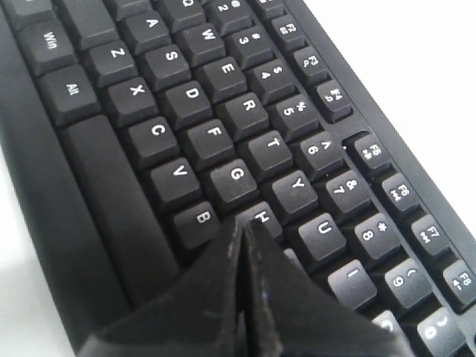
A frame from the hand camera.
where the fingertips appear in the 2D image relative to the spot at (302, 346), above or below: above
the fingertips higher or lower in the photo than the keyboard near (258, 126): lower
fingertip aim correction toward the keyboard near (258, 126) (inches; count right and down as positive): [+0.3, -1.4]
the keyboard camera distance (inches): 5.8
